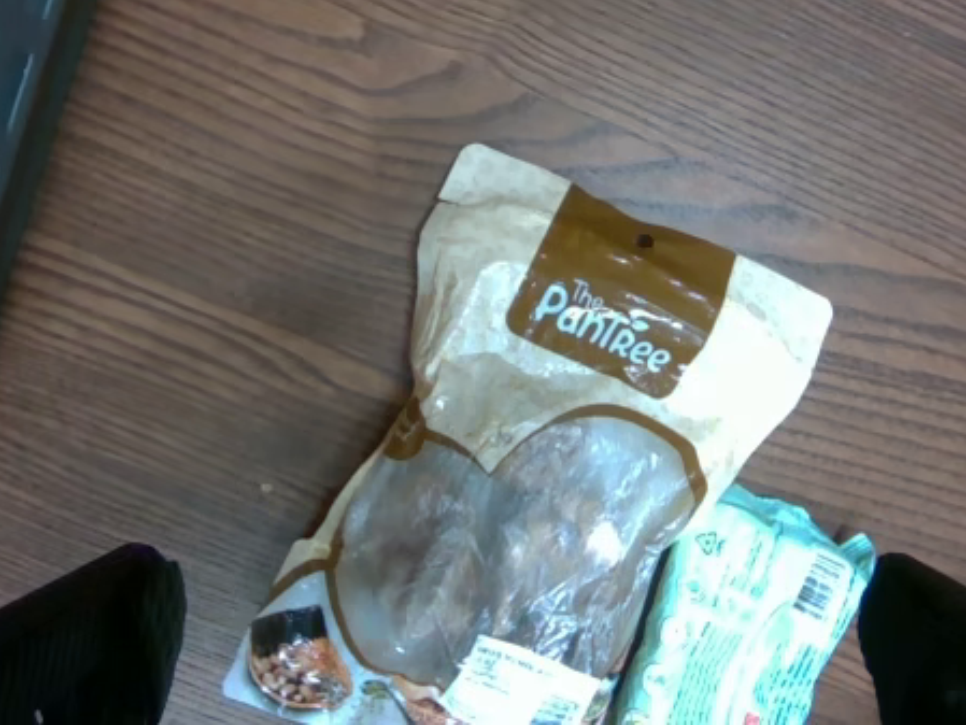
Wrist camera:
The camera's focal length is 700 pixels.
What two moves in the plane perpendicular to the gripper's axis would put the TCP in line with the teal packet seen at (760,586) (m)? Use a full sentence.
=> The in-plane displacement between the gripper axis and the teal packet seen at (760,586) amounts to 0.096 m to the right and 0.132 m down.
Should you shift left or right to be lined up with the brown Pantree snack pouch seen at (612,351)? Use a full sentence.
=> In this image, the brown Pantree snack pouch seen at (612,351) sits on the gripper's right.
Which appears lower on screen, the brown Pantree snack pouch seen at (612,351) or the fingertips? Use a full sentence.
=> The fingertips are lower in the camera image.
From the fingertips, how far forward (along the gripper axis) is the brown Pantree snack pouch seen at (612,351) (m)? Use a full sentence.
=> The forward offset of the brown Pantree snack pouch seen at (612,351) from the gripper's fingertips along the gripper's axis is 0.153 m.
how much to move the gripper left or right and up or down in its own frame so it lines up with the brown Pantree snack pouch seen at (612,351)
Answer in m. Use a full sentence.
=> In the end effector's frame, pointing the fingers straight at the brown Pantree snack pouch seen at (612,351) calls for a shift of 0.036 m to the right and 0.043 m down.
